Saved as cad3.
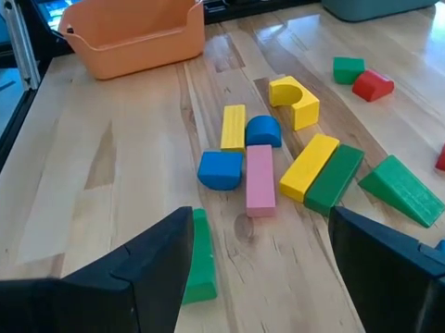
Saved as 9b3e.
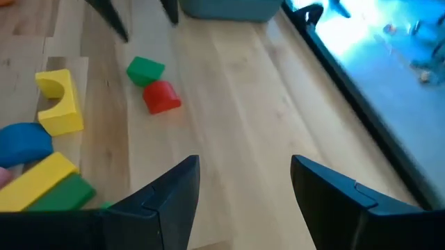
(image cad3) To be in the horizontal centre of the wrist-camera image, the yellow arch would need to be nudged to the left.
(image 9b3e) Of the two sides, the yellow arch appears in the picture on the left.
